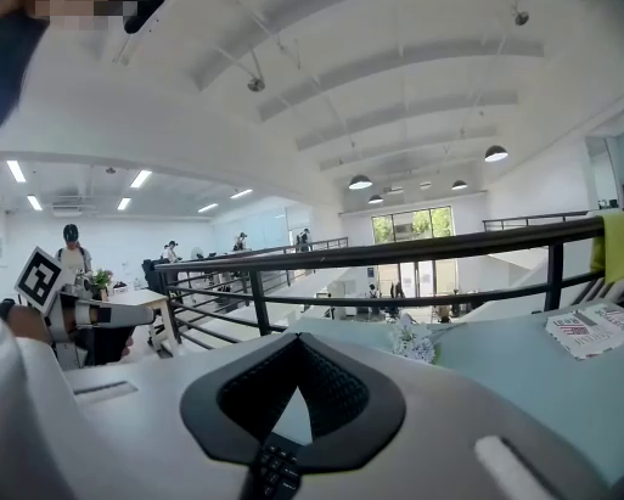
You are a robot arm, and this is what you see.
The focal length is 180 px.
Q: Find which of point (382, 347) and point (349, 262) lies farther from the camera.
A: point (349, 262)
Q: Looking at this photo, is point (258, 166) or point (178, 113) farther from where the picture was taken?
A: point (258, 166)
Q: How far back from the lens is point (386, 139), in centimeters? Number only.
A: 355
